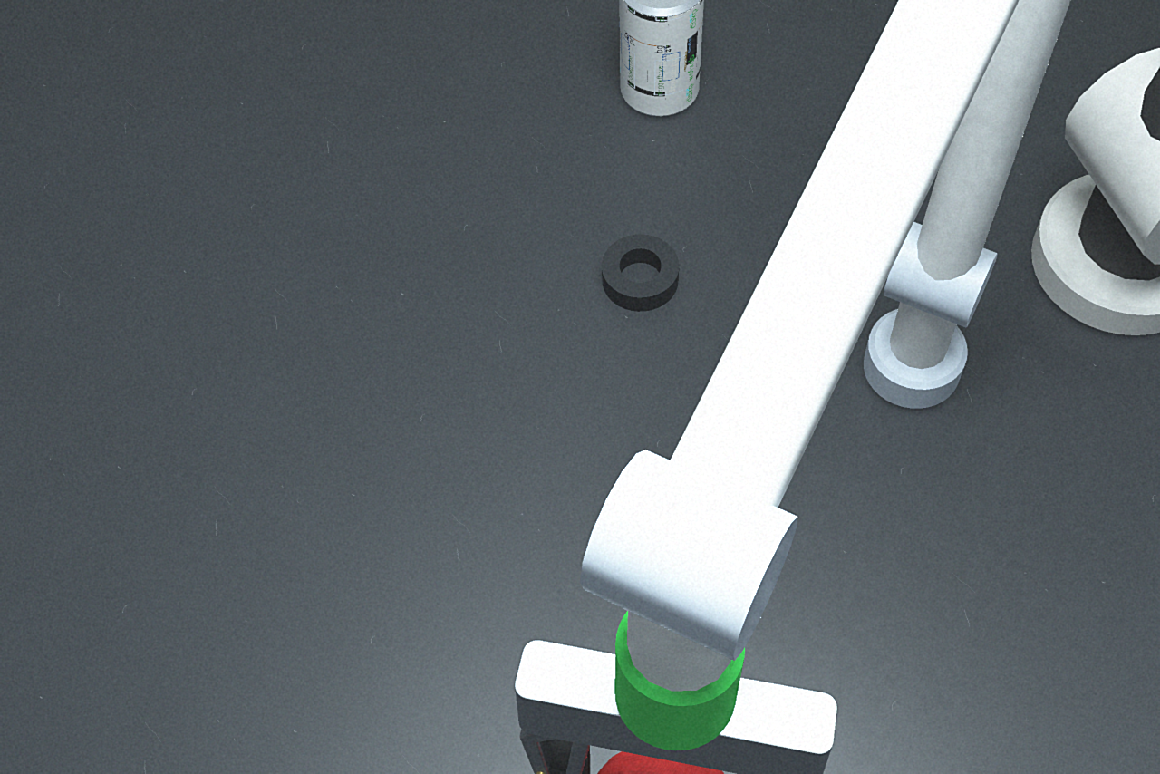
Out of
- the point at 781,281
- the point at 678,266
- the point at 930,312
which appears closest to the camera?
the point at 781,281

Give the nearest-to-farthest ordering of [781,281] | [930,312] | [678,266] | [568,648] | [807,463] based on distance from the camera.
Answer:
1. [781,281]
2. [568,648]
3. [930,312]
4. [807,463]
5. [678,266]

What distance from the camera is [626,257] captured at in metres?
1.15

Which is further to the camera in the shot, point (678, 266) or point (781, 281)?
point (678, 266)

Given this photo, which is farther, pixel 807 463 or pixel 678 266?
pixel 678 266

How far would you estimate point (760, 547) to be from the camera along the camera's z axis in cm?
49.4

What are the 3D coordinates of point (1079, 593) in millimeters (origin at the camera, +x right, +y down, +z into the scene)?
(339, 140, 1013)

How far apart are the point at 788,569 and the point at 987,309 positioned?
26.9 cm

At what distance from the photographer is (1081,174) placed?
119.6 cm

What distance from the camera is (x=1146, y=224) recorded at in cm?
100.1

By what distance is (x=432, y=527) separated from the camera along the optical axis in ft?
3.45

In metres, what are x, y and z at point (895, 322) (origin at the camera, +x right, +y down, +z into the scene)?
(0.224, -0.046, 1.056)

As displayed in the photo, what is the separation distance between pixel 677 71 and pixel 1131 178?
0.36 metres

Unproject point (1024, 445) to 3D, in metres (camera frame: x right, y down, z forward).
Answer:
(0.319, 0.042, 1.072)

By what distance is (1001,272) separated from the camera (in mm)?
1150

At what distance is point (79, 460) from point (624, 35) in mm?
528

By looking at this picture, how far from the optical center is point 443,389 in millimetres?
1111

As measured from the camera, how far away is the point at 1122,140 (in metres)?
1.01

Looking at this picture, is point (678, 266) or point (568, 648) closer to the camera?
point (568, 648)

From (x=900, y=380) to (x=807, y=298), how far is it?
1.841 feet

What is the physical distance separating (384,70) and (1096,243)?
59.8 cm

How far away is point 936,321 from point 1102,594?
0.22 metres

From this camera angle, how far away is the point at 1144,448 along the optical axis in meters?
1.07
